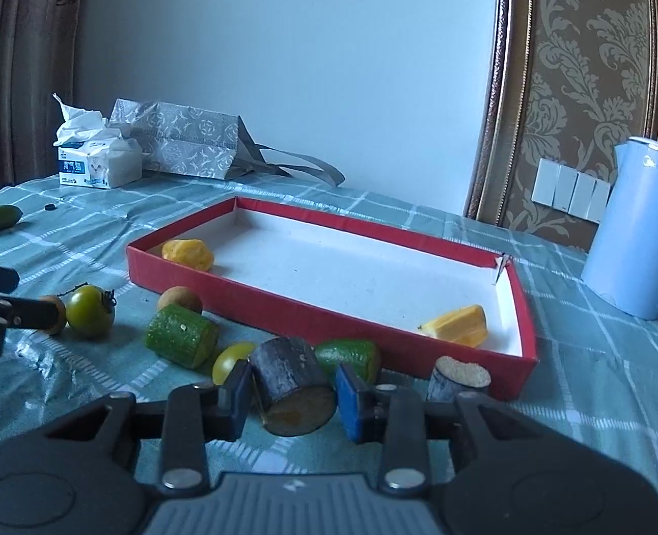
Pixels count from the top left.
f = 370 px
How much depth separates the point at (x=272, y=265) from the point at (x=298, y=10)? Roughly is fine. Say it as you would aloud.
fifteen inches

between the point at (x=604, y=262) and the point at (x=335, y=111) which is further from camera
the point at (x=335, y=111)

Distance from camera: which is greater, the point at (x=385, y=95) or the point at (x=35, y=250)?
the point at (x=385, y=95)

